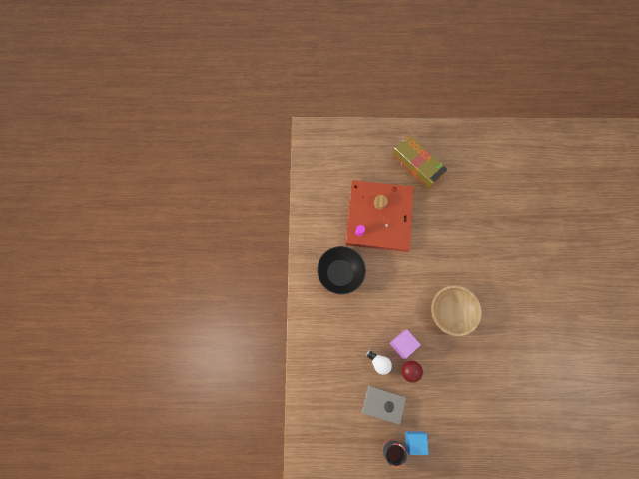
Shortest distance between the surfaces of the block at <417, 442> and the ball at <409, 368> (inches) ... 3 inches
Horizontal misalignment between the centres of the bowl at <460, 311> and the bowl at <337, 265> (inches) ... 9 inches
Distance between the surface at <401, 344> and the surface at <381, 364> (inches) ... 2 inches
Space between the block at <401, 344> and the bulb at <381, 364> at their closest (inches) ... 1 inch
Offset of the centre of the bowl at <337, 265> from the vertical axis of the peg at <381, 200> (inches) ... 7 inches
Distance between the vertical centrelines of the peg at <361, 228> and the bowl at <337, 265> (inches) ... 4 inches
